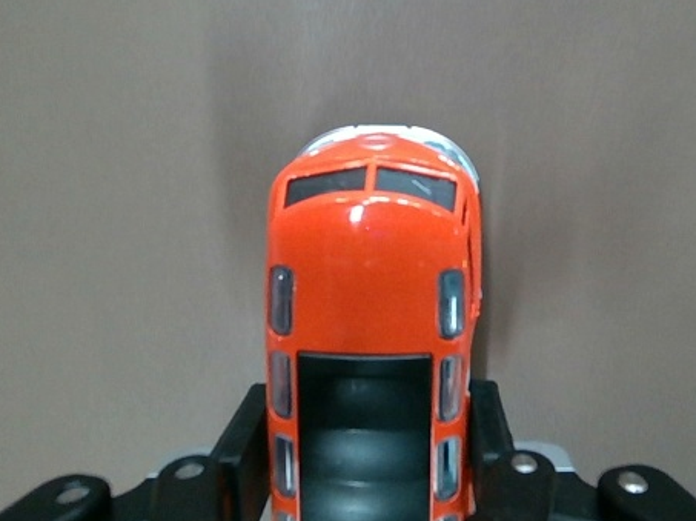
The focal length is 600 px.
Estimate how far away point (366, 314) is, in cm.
11.1
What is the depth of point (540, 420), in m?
0.167
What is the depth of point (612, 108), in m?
0.156
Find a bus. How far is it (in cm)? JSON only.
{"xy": [374, 215], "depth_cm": 10.9}
